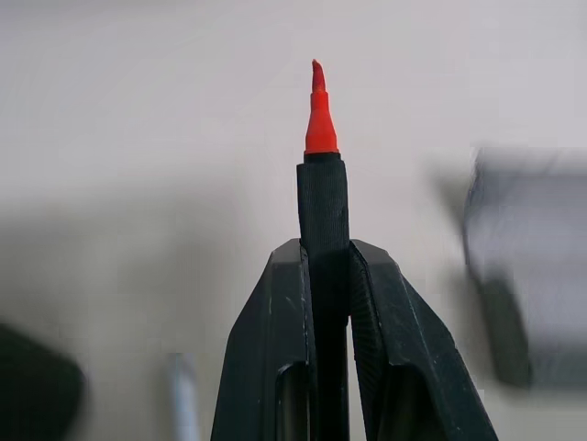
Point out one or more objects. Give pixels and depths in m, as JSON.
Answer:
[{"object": "red marker", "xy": [321, 184], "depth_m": 0.094}]

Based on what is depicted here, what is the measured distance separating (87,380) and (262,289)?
146 millimetres

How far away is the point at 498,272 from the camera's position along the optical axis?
0.200 metres

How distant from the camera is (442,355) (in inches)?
2.41

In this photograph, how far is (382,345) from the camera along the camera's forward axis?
62 mm

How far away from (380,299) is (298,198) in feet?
0.127

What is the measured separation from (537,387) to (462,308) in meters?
0.046

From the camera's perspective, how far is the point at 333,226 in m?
0.093

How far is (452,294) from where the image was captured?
19.6cm

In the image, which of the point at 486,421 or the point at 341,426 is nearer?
the point at 486,421

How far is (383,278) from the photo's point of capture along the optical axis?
0.242ft

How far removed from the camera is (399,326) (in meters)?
0.064

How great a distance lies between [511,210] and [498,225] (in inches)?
0.61

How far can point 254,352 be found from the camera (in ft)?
0.201

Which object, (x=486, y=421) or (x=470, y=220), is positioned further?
(x=470, y=220)

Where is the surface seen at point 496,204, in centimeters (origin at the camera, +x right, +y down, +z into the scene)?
(12.7, -1.2, 22.2)

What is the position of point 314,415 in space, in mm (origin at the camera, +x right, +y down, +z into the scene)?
(4, 33, 62)

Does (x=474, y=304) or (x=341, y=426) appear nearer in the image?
(x=341, y=426)
